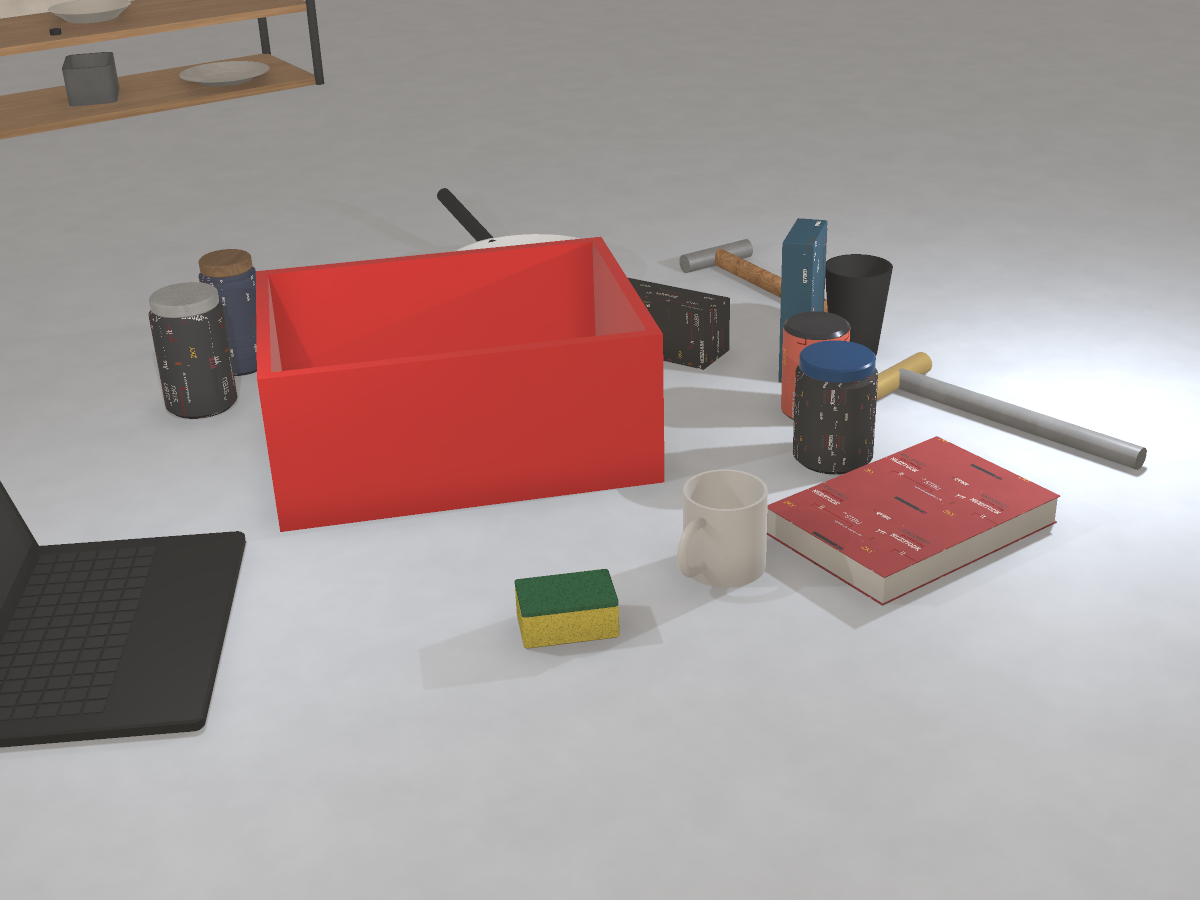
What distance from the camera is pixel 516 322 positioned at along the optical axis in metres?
1.76

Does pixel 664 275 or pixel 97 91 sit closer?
pixel 664 275

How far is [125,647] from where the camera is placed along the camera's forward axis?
1306mm

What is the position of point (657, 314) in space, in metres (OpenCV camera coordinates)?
(0.070, -0.166, 1.814)

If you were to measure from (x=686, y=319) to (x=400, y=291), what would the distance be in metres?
0.35

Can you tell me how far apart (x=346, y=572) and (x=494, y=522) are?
0.533 feet

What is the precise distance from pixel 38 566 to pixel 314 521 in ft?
0.87

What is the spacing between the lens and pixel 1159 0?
364.1 centimetres

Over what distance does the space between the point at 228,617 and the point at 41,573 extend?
0.21m

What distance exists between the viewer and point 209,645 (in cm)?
130.4

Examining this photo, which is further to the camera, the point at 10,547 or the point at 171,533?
the point at 171,533

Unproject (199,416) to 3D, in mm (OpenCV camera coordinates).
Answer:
(-467, -39, 1727)

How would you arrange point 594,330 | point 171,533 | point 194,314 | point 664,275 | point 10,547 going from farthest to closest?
point 664,275, point 594,330, point 194,314, point 171,533, point 10,547

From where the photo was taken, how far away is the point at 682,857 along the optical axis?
1.07 meters

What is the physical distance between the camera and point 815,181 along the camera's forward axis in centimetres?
245.5

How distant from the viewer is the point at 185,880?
3.497 feet

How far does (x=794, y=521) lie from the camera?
1.43 meters

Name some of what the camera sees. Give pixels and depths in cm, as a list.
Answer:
- book (910, 518): 142.4 cm
- hammer (1005, 412): 164.0 cm
